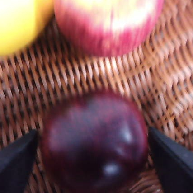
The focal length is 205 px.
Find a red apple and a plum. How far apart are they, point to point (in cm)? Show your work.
Red apple: at (108, 12), depth ≈ 10.9 cm
Plum: at (95, 147), depth ≈ 9.2 cm
Difference in the image plane ≈ 6.7 cm
Depth difference = 10.9 − 9.2 = 1.7 cm
Total distance = √(difference in the image plane² + depth difference²) = √(6.7² + 1.7²) = 6.9 cm
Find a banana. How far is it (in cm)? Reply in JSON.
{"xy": [0, 16], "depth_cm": 10.9}
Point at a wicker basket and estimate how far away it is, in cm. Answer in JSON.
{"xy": [181, 76], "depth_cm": 14.8}
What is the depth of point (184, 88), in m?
0.148
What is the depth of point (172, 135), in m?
0.158
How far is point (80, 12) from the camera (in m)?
0.111
